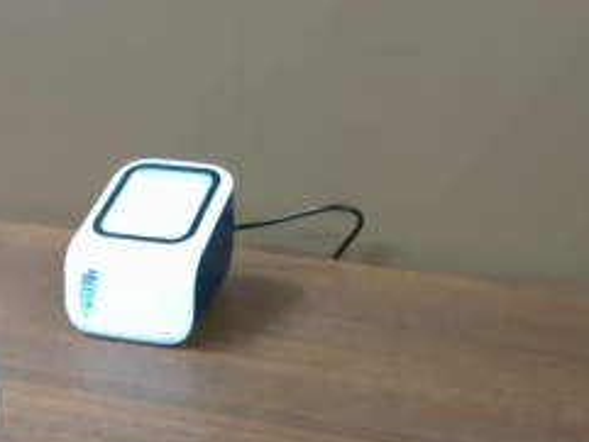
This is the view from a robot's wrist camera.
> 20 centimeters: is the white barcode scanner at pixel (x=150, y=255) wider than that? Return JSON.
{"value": false}
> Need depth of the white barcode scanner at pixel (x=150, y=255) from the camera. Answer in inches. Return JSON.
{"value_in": 19.9}
